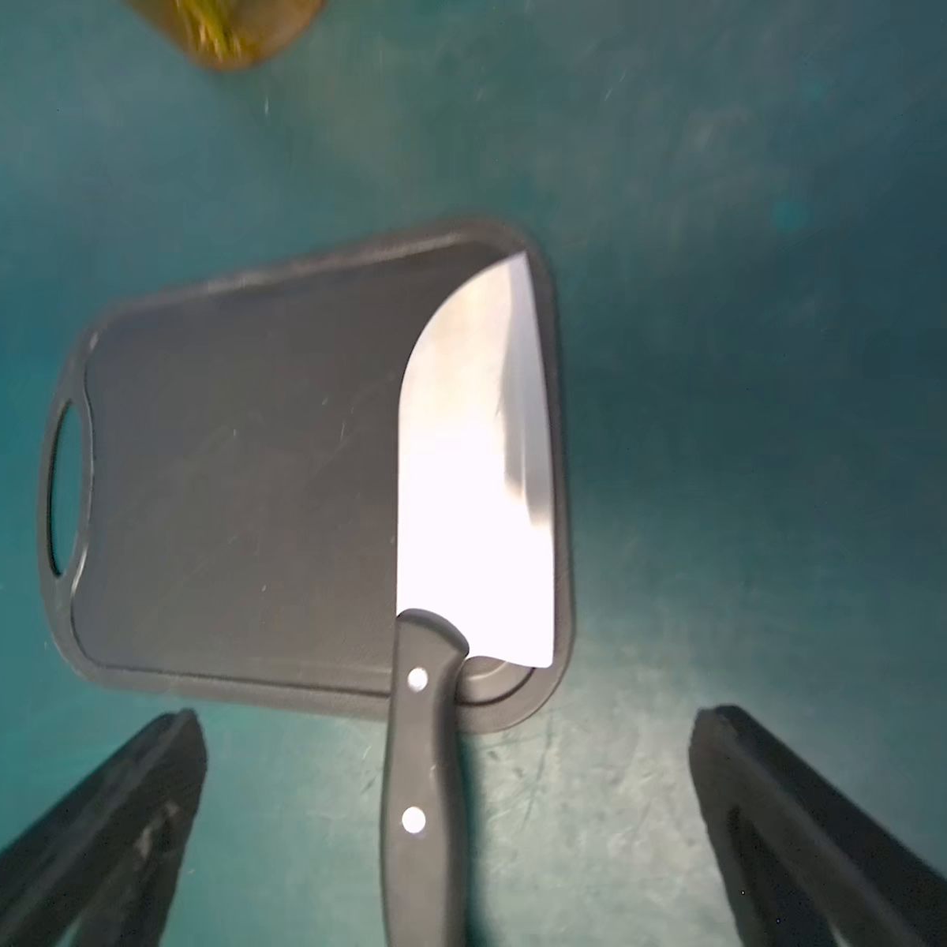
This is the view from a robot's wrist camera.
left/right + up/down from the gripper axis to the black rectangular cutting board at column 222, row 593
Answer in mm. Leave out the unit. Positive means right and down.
(-115, +94)
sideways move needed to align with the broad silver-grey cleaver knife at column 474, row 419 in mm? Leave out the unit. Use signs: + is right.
+12
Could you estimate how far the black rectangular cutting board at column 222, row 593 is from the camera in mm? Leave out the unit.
275
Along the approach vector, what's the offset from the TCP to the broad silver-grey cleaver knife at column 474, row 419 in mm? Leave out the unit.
154
